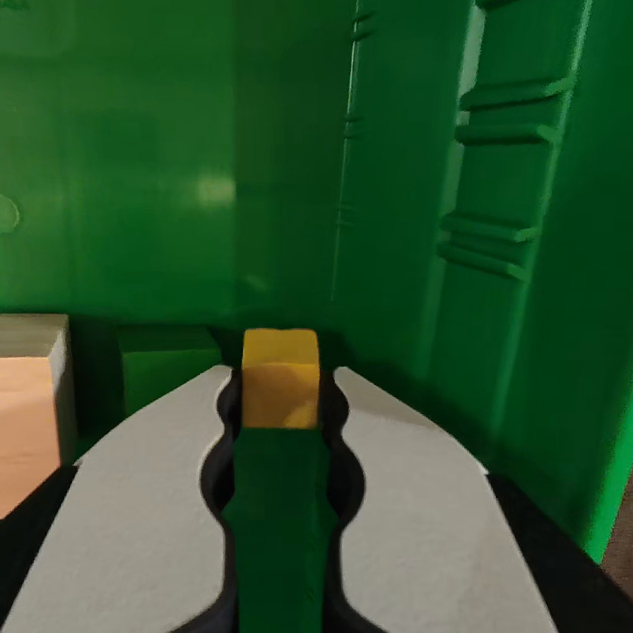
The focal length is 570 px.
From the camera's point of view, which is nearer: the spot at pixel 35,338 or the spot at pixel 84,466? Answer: The spot at pixel 84,466.
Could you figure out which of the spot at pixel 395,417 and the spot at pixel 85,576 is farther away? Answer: The spot at pixel 395,417.
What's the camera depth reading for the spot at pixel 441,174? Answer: Approx. 13.0 centimetres.
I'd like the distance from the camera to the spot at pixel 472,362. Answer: Approx. 12.3 centimetres.
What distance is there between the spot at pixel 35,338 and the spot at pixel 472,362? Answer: Approx. 9.8 centimetres.
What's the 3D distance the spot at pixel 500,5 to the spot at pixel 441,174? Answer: Approx. 3.0 centimetres.
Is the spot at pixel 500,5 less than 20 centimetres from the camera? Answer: Yep.
